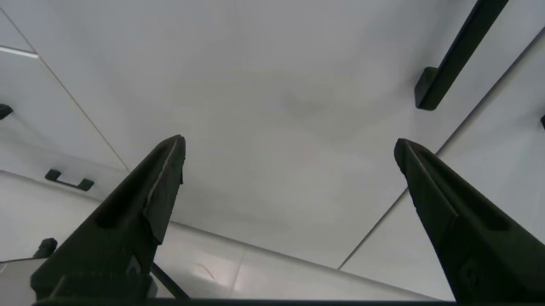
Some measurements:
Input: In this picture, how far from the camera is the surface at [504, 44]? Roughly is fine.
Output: 0.15 meters
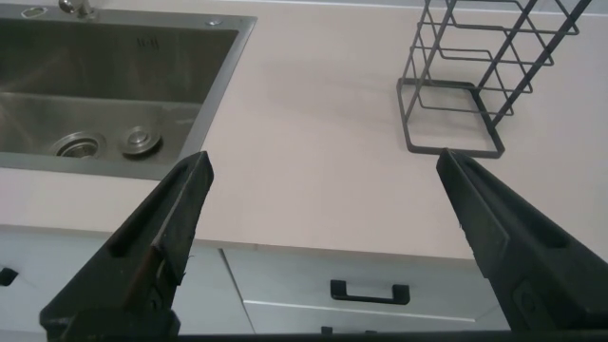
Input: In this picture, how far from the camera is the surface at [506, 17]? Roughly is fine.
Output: 0.62 meters
